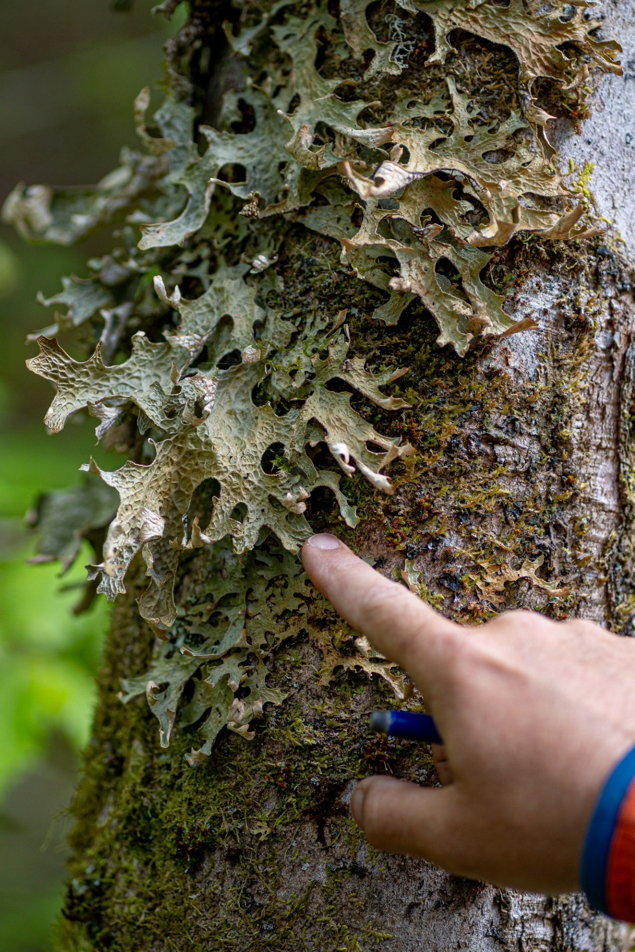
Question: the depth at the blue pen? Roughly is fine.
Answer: Around 36 cm.

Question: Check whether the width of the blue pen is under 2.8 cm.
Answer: Yes.

